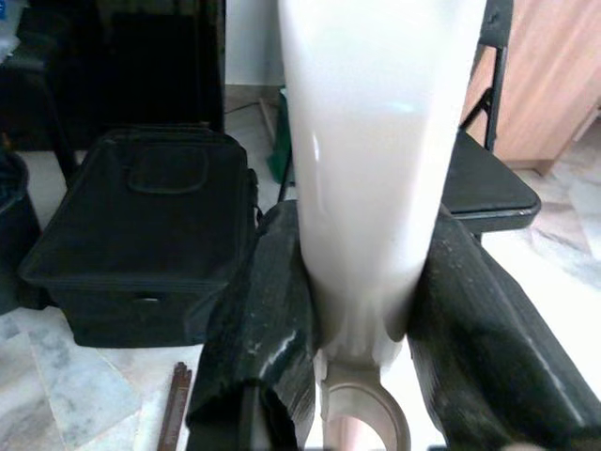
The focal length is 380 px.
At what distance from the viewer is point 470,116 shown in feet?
3.05

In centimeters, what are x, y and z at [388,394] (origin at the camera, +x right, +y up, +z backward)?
(1.7, -3.3, -7.1)

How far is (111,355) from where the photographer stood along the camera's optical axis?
804mm

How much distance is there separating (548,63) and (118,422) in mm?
1548

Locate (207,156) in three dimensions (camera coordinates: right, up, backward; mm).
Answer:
(-235, 156, -940)

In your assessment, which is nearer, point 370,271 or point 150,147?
point 370,271

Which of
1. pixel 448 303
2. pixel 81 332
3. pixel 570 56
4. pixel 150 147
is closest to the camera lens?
pixel 448 303

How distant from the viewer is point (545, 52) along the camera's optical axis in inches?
46.87

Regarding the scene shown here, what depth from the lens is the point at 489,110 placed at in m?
0.89

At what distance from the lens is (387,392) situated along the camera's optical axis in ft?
0.24

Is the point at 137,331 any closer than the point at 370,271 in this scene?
No

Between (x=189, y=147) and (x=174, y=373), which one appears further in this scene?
(x=189, y=147)

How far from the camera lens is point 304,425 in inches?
2.50

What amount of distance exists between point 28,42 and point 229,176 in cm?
45.9

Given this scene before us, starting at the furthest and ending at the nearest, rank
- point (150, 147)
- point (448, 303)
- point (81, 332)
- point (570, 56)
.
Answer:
point (570, 56), point (150, 147), point (81, 332), point (448, 303)

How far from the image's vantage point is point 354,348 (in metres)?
0.07

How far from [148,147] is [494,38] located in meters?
0.83

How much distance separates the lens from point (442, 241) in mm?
67

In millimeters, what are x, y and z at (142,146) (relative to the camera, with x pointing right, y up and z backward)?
(-398, 182, -941)

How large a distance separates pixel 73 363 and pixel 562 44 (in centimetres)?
160.2

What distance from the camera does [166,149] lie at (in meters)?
0.94

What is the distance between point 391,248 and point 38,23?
3.184ft

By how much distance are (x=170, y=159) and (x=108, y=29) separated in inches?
14.15
